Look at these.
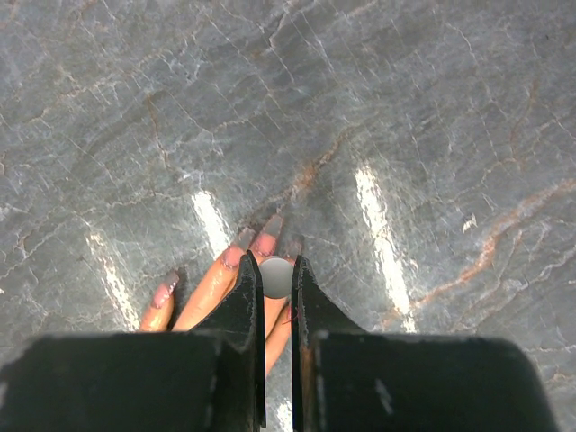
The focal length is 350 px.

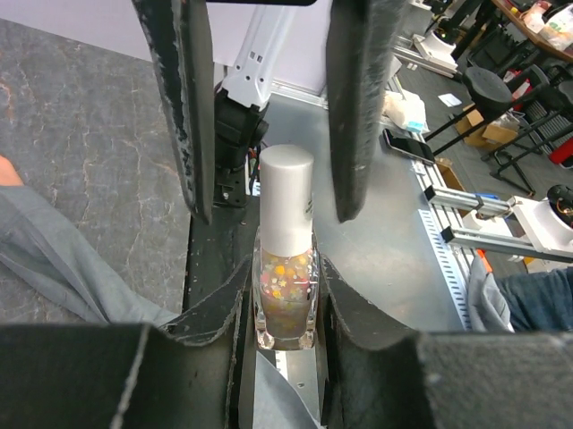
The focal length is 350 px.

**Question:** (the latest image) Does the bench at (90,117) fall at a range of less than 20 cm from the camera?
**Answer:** No.

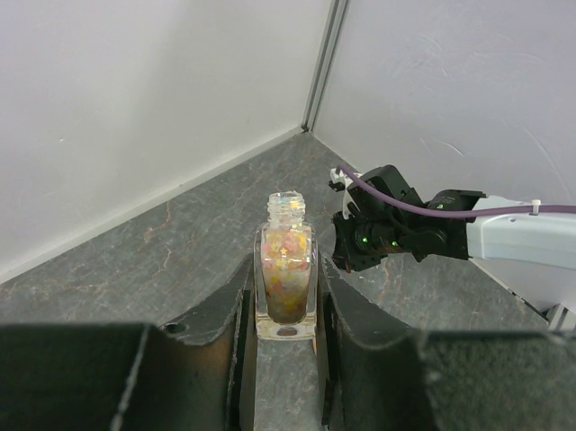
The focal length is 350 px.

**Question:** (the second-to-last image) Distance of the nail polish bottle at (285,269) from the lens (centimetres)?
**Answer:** Roughly 10.6 cm from the viewpoint.

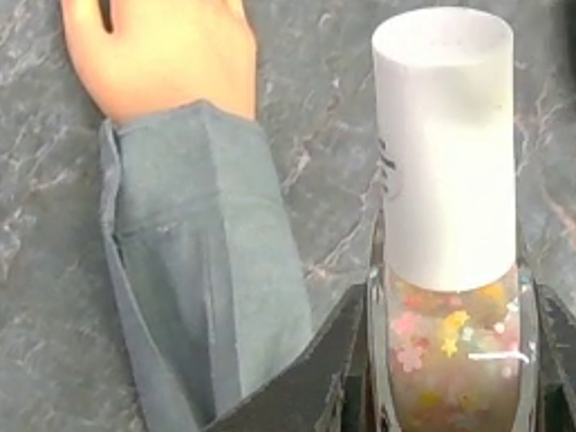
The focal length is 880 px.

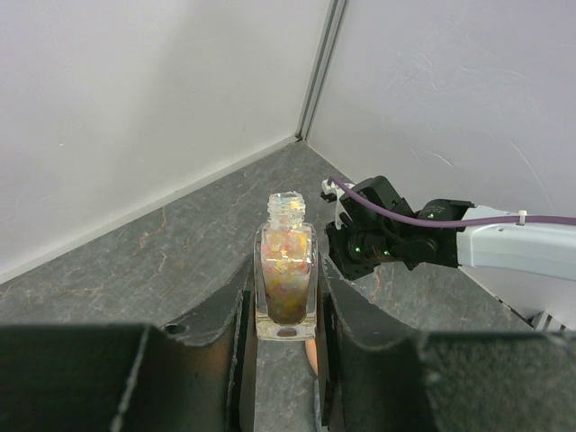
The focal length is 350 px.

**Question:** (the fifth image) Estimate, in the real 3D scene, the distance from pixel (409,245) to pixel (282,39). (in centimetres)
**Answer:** Close to 52.2 cm.

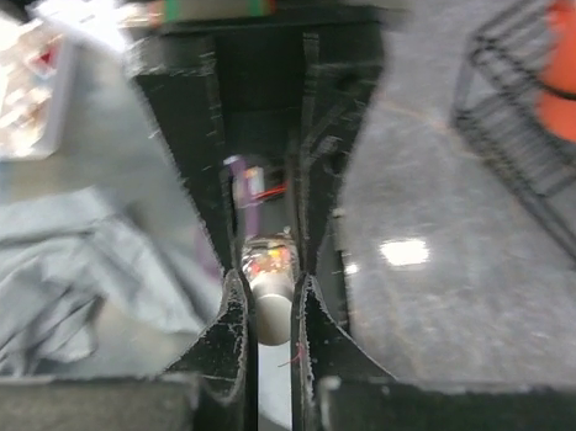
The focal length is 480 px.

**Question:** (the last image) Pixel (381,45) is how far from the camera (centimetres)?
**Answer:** The depth is 12.7 cm.

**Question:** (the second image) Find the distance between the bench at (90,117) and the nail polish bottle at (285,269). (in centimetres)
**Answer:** Looks like 58.8 cm.

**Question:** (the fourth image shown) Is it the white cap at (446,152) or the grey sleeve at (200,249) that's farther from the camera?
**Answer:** The farther one is the grey sleeve.

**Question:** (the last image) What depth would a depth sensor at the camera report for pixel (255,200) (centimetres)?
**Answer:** It's about 56.5 cm away.

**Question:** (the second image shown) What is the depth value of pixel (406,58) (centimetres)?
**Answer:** Maybe 123.8 cm.

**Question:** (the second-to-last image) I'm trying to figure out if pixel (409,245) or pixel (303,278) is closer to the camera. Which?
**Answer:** Pixel (303,278) is closer.

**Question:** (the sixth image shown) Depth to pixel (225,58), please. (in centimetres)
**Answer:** 13.6 cm.

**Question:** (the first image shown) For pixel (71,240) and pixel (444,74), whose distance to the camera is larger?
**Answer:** That would be pixel (71,240).

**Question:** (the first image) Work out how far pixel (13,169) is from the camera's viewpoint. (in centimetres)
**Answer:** It's about 22.1 cm away.

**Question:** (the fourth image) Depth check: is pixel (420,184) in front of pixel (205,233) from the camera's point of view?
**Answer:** Yes.

